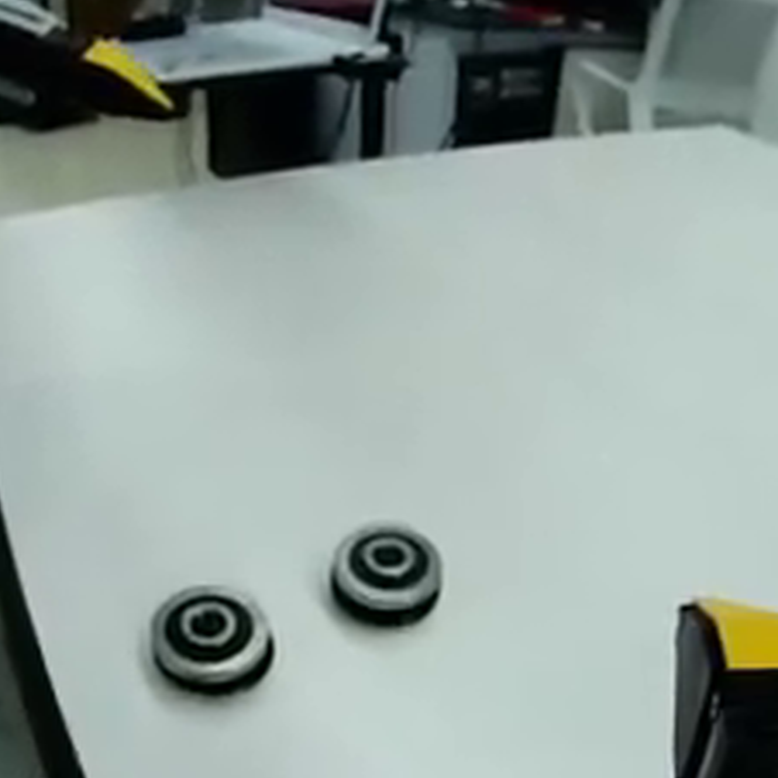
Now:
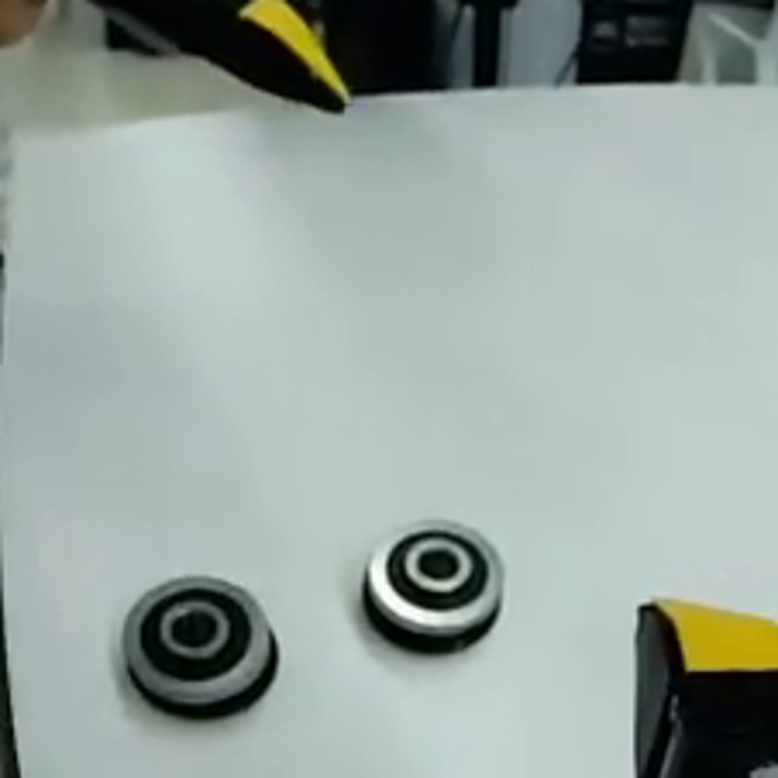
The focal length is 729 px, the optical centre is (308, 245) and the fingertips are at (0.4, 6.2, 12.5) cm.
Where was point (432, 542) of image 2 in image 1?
[382, 540]
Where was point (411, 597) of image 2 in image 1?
[370, 582]
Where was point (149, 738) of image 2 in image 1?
[179, 714]
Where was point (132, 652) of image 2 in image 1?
[159, 645]
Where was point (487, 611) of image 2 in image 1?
[431, 589]
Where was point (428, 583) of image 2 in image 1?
[382, 570]
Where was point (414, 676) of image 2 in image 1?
[381, 646]
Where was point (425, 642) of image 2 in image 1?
[385, 616]
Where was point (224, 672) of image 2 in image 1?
[234, 656]
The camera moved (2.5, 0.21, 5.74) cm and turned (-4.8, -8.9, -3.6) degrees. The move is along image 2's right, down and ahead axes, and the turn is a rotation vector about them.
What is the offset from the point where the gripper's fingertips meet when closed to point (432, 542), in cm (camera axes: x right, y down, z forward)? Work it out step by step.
In image 1: (382, 540)
Lens distortion: large, but it has little effect on this depth
Without the rotation = (382, 540) rotated by (4.8, 8.9, 3.6) degrees = (478, 485)
Shift in y = 485 − 542 = -57 px
Pixels from centre = 485 − 245 = 240 px
Depth = (focal length × move down − pixels from centre × move ahead) / shift = (729 × 0.21 − 240 × 5.74) / (-57) = (153.09 − 1377.6) / (-57) = -1224.51 / (-57) = 21.5 cm
Right of the camera ≈ 3.9 cm
Down from the camera ≈ 9.4 cm
Offset = (right, down, depth) − fingertips = (3.9, 9.4, 21.5) − (0.4, 6.2, 12.5) = (3.5, 3.2, 9.0) cm
Between the fingers? no
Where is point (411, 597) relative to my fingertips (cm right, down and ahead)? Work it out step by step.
In image 1: (370, 582)
Lens distortion: large, but it has little effect on this depth
Without the rotation = (370, 582) rotated by (4.8, 8.9, 3.6) degrees = (463, 524)
Shift in y = 524 − 597 = -73 px
Pixels from centre = 524 − 245 = 279 px
Depth = (focal length × move down − pixels from centre × move ahead) / shift = (729 × 0.21 − 279 × 5.74) / (-73) = (153.09 − 1601.46) / (-73) = -1448.37 / (-73) = 19.8 cm
Right of the camera ≈ 3.1 cm
Down from the camera ≈ 10.4 cm
Offset = (right, down, depth) − fingertips = (3.1, 10.4, 19.8) − (0.4, 6.2, 12.5) = (2.7, 4.2, 7.3) cm
Between the fingers? no
